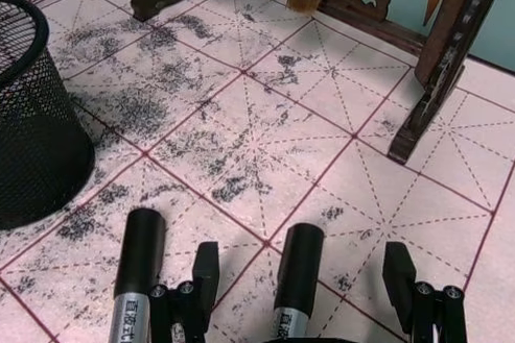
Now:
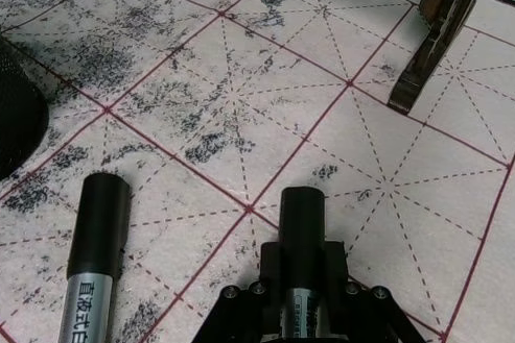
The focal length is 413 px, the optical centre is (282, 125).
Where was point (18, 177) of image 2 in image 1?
[69, 210]
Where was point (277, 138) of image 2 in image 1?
[291, 182]
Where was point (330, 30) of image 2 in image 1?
[338, 89]
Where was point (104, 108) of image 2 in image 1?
[143, 152]
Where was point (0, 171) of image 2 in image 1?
[55, 204]
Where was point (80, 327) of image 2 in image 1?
[127, 338]
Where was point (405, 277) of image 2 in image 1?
hidden
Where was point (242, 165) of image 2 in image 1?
[261, 205]
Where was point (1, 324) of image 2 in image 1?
[56, 336]
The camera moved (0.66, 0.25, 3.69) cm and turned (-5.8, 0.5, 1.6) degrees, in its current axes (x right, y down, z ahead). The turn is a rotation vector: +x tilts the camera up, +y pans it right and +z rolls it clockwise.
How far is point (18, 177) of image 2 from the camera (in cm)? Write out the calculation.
In image 1: (69, 210)
Lens distortion: small
Corrected for the turn = (69, 210) rotated by (5.8, -0.5, -1.6) degrees = (70, 173)
Parallax in x = 70 - 18 = 52 px
Pixels from centre = 70 - 282 = -212 px
Depth = (focal length * move right - pixels from centre * move ahead) / parallax = (413 * 0.66 - (-212) * 3.69) / 52 = (272.58 - (-782.28)) / 52 = 1054.86 / 52 = 20.3 cm
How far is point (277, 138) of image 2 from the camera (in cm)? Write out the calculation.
In image 1: (291, 182)
Lens distortion: small
Corrected for the turn = (291, 182) rotated by (5.8, -0.5, -1.6) degrees = (288, 140)
Parallax in x = 288 - 277 = 11 px
Pixels from centre = 288 - 282 = 6 px
Depth = (focal length * move right - pixels from centre * move ahead) / parallax = (413 * 0.66 - 6 * 3.69) / 11 = (272.58 - 22.14) / 11 = 250.44 / 11 = 22.8 cm
